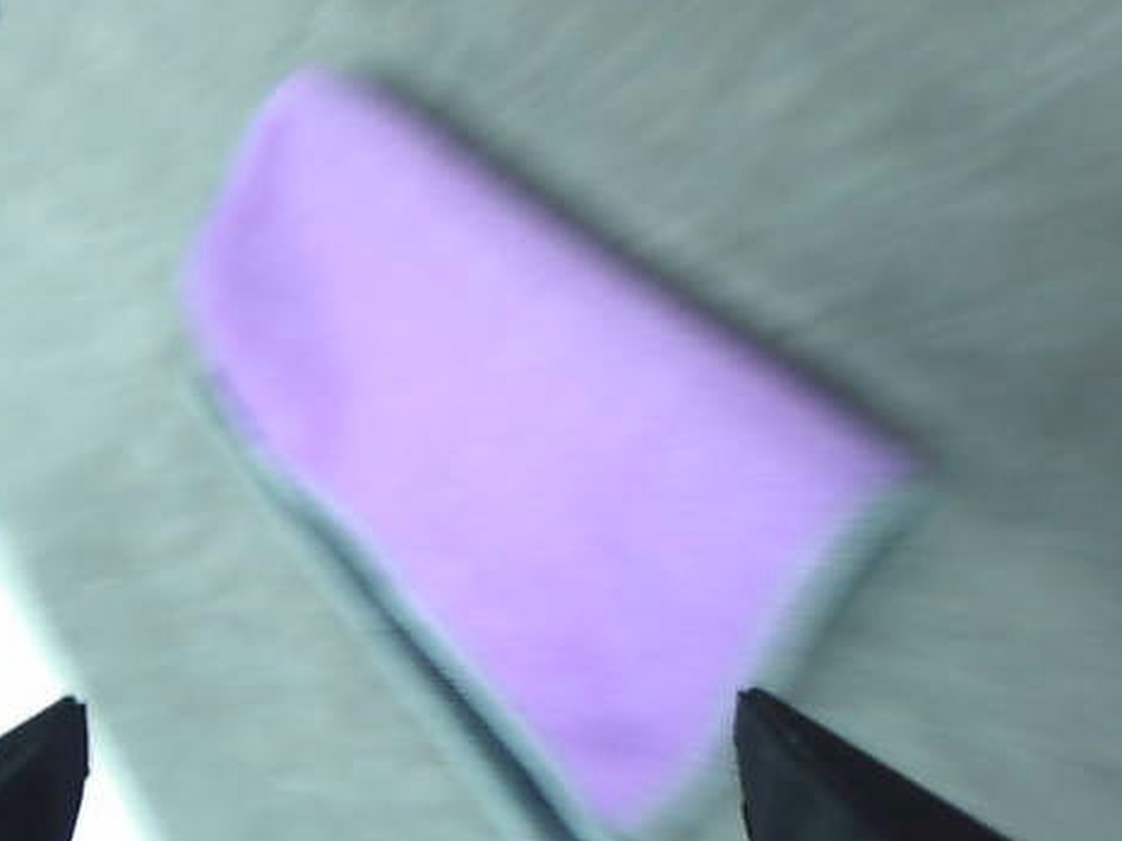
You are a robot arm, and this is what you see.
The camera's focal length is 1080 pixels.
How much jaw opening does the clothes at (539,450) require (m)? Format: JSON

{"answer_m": 0.106}

